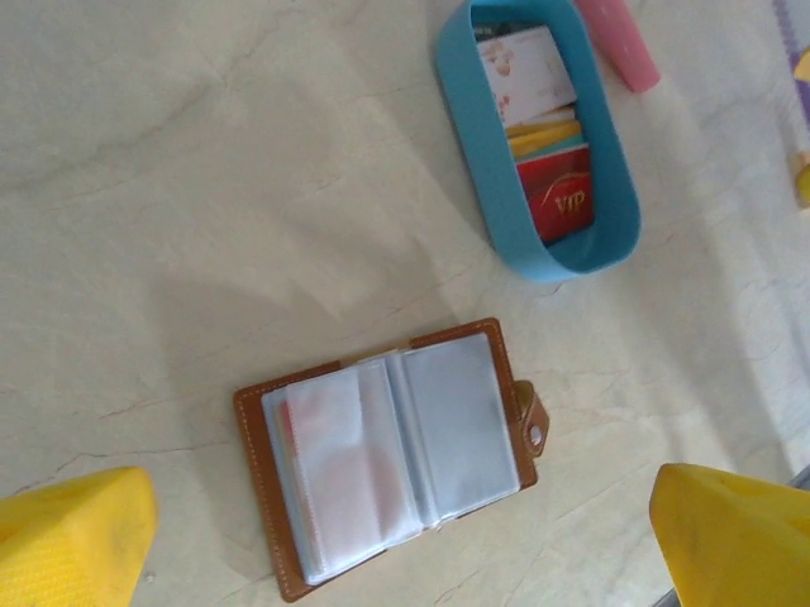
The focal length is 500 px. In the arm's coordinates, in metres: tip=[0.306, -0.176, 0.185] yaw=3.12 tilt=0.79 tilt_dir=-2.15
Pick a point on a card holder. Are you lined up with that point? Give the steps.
Card holder: pixel (381, 448)
Where the gripper would land if lowered straight down: (240, 439)
Offset right in the image ≈ 0.072 m
Offset up in the image ≈ -0.007 m
Image right, in the arm's axes = (cos(yaw), sin(yaw)) = (cos(3.12), sin(3.12)) = (-1.000, 0.022)
Image up, in the arm's axes = (-sin(yaw), cos(yaw)) = (-0.022, -1.000)
Move = offset right * image right + offset up * image up = 0.072 * (-1.000, 0.022) + (-0.007) * (-0.022, -1.000) = (-0.072, 0.009) m
Target = tip + move = (0.306, -0.176) + (-0.072, 0.009) = (0.234, -0.167) m
Length of the move = sqrt((-0.072)^2 + 0.009^2) = 0.073 m
Lined up (within 0.02 m)? 0.073 >= 0.02, so no
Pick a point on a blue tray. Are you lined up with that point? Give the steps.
Blue tray: pixel (603, 245)
Where the gripper would land if lowered straight down: (240, 439)
Offset right in the image ≈ 0.236 m
Offset up in the image ≈ 0.122 m
Image right, in the arm's axes = (cos(yaw), sin(yaw)) = (cos(3.12), sin(3.12)) = (-1.000, 0.022)
Image up, in the arm's axes = (-sin(yaw), cos(yaw)) = (-0.022, -1.000)
Move = offset right * image right + offset up * image up = 0.236 * (-1.000, 0.022) + 0.122 * (-0.022, -1.000) = (-0.239, -0.117) m
Target = tip + move = (0.306, -0.176) + (-0.239, -0.117) = (0.067, -0.293) m
Length of the move = sqrt((-0.239)^2 + (-0.117)^2) = 0.266 m
Lined up (within 0.02 m)? 0.266 >= 0.02, so no
